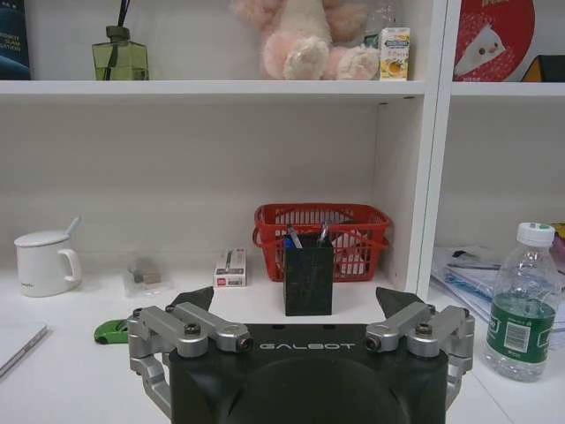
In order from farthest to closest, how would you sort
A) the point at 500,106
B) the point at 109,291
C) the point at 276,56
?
the point at 500,106, the point at 109,291, the point at 276,56

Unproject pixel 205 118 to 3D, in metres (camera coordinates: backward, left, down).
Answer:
(-0.730, 0.155, -0.204)

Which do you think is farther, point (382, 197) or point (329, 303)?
point (382, 197)

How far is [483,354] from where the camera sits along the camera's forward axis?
1.436ft

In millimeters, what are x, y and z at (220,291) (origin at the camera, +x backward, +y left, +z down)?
(-607, 102, 135)

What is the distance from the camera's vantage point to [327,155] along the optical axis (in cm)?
75.1

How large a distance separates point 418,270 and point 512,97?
299mm

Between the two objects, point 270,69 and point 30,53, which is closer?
point 270,69

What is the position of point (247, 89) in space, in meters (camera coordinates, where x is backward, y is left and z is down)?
(-0.488, 0.044, -0.178)

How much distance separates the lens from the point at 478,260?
644 mm

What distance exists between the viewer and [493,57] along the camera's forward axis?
63.2 centimetres

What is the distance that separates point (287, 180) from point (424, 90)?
0.346 meters

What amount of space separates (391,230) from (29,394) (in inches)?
22.64

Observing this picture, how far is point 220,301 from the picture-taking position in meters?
0.576

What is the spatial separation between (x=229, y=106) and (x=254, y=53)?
11.7 cm

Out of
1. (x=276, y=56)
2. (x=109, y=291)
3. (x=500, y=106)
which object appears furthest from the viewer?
(x=500, y=106)

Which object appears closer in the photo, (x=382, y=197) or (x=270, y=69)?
(x=270, y=69)

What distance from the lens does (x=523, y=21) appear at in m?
0.620

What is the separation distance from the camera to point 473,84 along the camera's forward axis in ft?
1.612

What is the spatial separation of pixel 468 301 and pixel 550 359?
13.4 cm

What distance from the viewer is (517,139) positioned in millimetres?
743

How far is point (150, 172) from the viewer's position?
758 millimetres

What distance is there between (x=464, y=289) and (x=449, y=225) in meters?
0.259
